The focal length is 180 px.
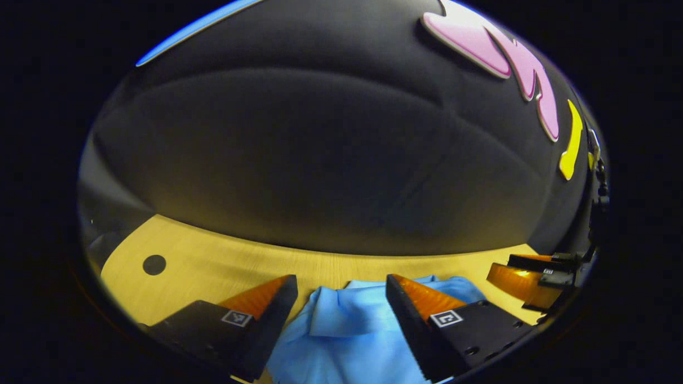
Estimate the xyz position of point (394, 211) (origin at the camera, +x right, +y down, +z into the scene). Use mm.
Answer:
(64, 26, 206)

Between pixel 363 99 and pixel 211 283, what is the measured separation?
1.007 ft

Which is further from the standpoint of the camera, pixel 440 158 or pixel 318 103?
pixel 440 158

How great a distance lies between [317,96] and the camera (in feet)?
0.375

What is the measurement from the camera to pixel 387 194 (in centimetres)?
18.5

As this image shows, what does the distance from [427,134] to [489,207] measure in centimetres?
20.3

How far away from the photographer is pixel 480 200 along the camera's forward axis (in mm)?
200

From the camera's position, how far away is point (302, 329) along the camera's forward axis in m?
0.140

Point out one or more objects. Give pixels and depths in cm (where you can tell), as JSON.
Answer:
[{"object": "black booth wall", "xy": [332, 161]}, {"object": "wooden table", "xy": [209, 266], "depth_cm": 19.4}, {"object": "light blue shirt", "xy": [348, 333]}]

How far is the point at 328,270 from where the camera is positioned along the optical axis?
0.824 ft

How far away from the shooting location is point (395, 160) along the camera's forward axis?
0.513ft

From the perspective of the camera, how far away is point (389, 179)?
0.171 metres

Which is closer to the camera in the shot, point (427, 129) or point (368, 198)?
point (427, 129)

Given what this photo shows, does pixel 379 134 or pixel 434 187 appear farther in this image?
pixel 434 187

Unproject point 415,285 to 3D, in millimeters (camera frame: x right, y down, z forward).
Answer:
(57, 81, 110)

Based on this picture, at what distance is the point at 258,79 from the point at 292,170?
99 millimetres

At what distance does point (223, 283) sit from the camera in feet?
0.582

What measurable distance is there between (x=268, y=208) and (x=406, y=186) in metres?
0.159
